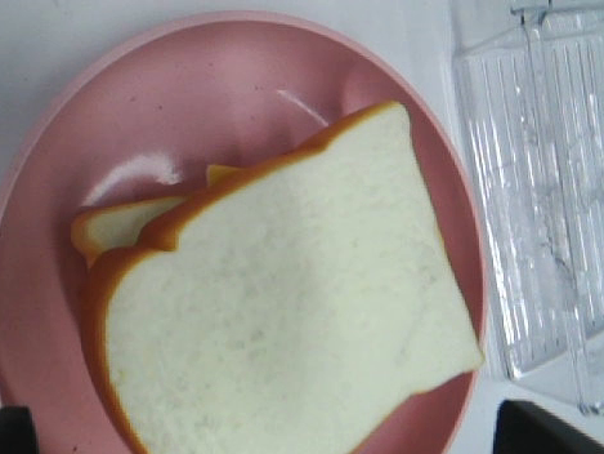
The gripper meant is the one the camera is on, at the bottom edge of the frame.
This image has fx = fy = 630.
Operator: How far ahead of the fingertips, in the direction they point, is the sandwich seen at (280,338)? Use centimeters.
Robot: Approximately 8.0 cm.
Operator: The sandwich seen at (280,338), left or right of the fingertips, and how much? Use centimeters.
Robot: Right 0.6 cm.
